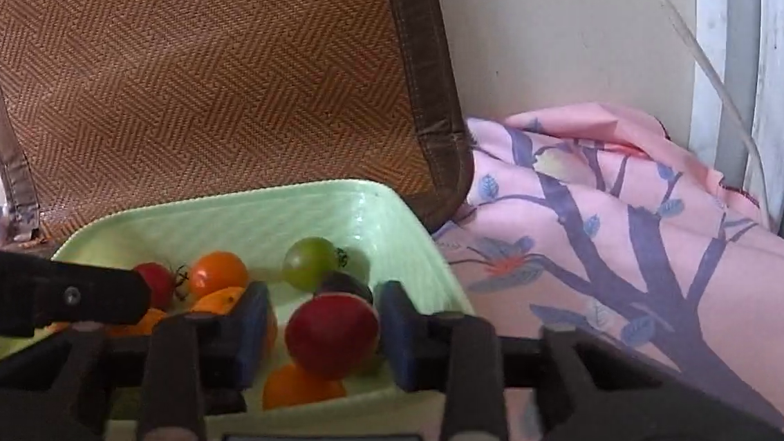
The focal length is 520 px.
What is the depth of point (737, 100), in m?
0.337
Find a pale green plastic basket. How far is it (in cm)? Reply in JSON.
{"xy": [361, 216], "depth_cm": 26.9}
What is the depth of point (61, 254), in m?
0.230
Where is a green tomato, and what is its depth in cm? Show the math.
Position in the image: (312, 257)
Edge pixels: (287, 281), (332, 244)
Size in pixels = √((332 - 287)² + (281 - 244)²) = 58 px
Physical size ≈ 3.0 cm
Distance from the camera = focal length · physical size / size in pixels = 520 · 3.0 / 58 = 26.9 cm
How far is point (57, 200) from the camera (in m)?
0.393
